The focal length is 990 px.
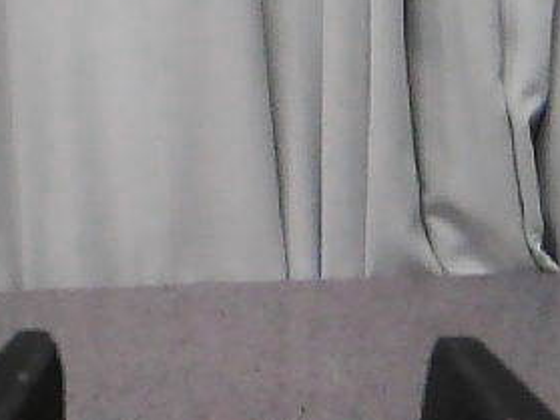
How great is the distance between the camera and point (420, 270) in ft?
2.503

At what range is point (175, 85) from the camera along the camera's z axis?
68.9cm

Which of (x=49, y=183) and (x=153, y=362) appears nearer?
(x=153, y=362)

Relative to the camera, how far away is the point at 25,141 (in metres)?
0.719

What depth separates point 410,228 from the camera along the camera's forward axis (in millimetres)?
749

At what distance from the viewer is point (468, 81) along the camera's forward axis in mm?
699

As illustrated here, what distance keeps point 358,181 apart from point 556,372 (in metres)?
0.194

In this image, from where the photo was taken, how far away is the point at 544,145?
0.733 meters

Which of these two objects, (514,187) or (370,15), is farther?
(514,187)

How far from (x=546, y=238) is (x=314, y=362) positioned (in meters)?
0.238

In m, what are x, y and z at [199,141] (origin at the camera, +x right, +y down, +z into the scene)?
(-0.058, -0.049, 0.708)

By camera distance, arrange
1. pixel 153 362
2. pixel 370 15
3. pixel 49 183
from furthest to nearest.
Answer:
pixel 49 183 → pixel 370 15 → pixel 153 362

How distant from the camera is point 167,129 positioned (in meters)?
0.701

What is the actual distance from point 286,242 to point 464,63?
19.0 cm

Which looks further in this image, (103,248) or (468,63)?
(103,248)

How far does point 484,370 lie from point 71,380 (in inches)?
20.93

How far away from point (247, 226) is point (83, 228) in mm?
123

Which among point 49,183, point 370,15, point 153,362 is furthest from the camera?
point 49,183

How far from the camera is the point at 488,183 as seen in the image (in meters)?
0.735

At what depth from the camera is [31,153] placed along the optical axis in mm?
721

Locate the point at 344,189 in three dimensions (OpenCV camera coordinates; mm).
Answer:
(47, -15, 730)

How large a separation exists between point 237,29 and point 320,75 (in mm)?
70

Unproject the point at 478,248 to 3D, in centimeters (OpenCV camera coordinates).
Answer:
(15.2, 2.8, 76.8)
